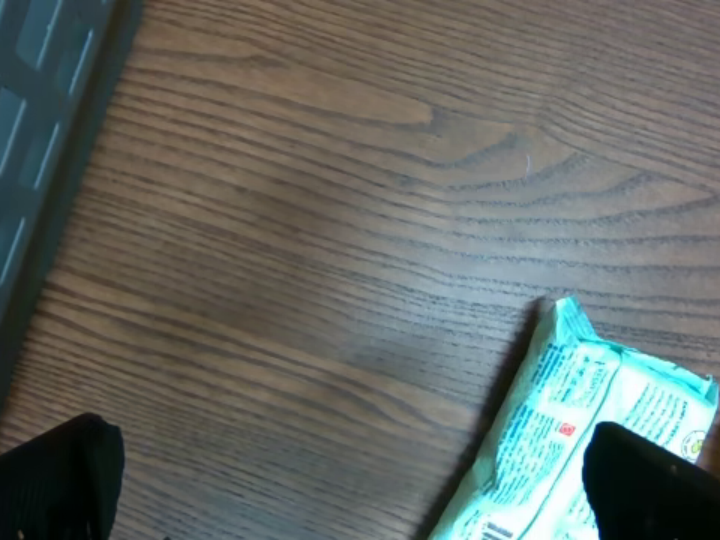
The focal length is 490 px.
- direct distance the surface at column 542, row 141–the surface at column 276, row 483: 19cm.
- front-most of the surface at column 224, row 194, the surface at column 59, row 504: The surface at column 59, row 504.
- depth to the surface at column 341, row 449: 21cm.
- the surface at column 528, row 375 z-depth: 19cm.
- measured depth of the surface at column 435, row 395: 21cm.
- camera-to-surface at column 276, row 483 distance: 21cm.
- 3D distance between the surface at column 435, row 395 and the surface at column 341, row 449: 5cm.
